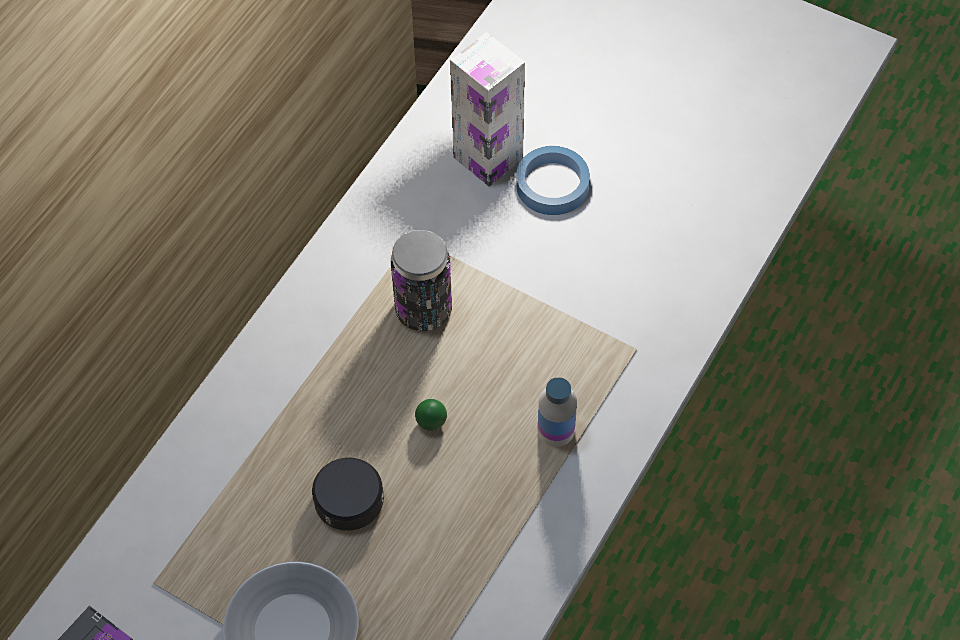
The distance from the camera to the bottle at (557, 413) comes out to 6.8 feet.
The distance separating the box at (487, 108) and the bottle at (557, 413) is roughly 1.4 feet.
Depth-wise, of the point at (177, 325) and the box at (487, 108), the nearer is the box at (487, 108).
The camera sees the ball at (431, 414) at a depth of 7.0 feet.
